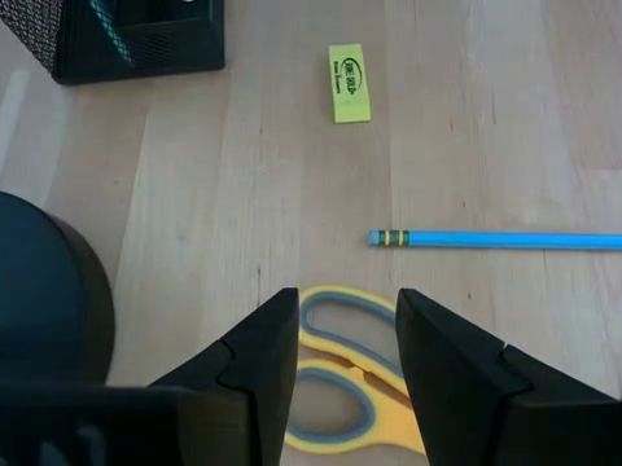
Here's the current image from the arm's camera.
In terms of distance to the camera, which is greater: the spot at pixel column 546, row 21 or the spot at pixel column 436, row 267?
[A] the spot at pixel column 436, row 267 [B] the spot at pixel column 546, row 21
B
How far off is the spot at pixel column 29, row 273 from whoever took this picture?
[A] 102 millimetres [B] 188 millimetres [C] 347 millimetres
B
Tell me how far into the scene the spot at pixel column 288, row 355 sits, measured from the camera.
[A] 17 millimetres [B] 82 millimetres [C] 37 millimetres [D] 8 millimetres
B
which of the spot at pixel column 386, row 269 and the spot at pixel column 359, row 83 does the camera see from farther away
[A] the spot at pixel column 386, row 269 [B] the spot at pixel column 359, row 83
B
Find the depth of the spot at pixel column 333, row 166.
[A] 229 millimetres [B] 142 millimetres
A
